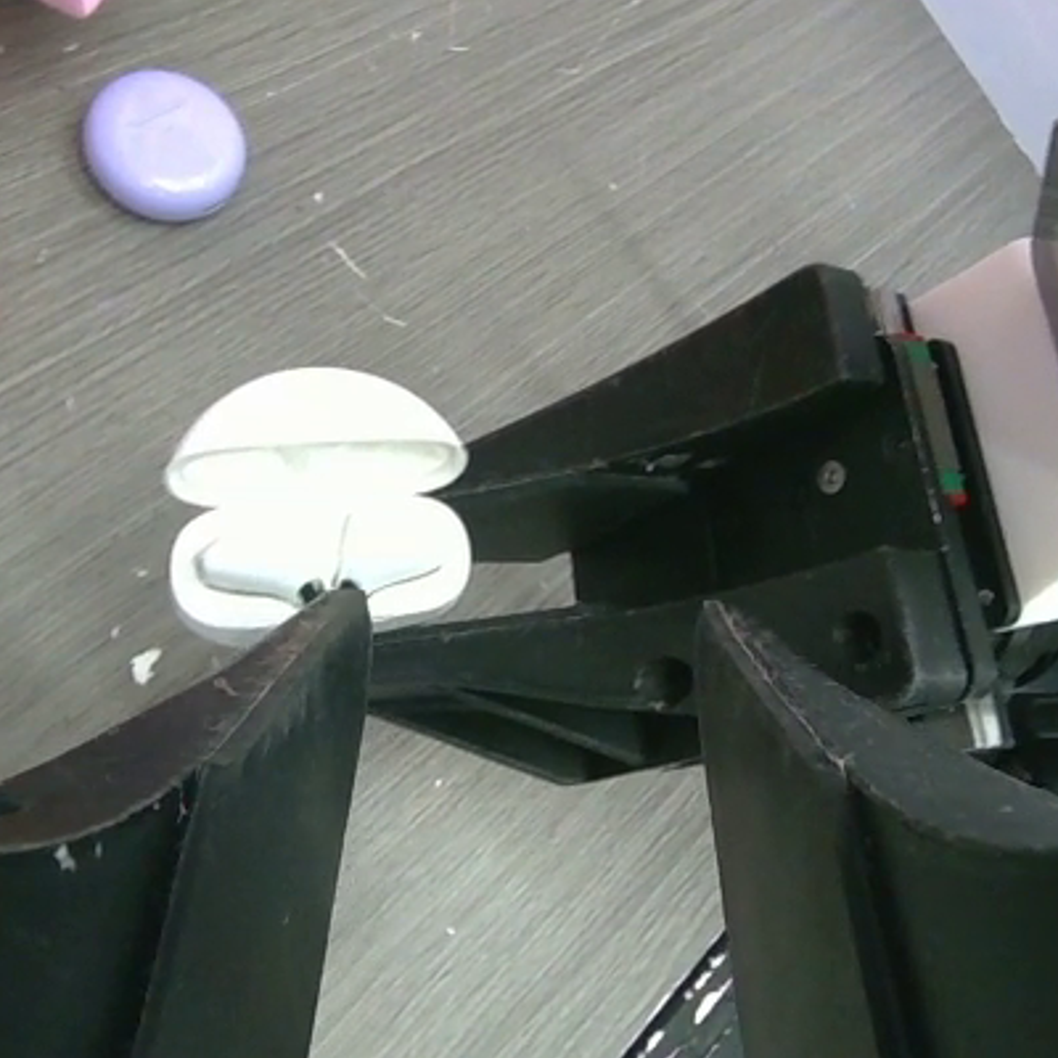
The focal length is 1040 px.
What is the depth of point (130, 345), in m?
0.320
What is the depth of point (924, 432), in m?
0.161
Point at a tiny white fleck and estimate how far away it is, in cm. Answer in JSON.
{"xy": [146, 662], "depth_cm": 29.9}
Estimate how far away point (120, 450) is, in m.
0.311
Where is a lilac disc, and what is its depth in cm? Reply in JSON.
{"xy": [165, 141], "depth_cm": 32.1}
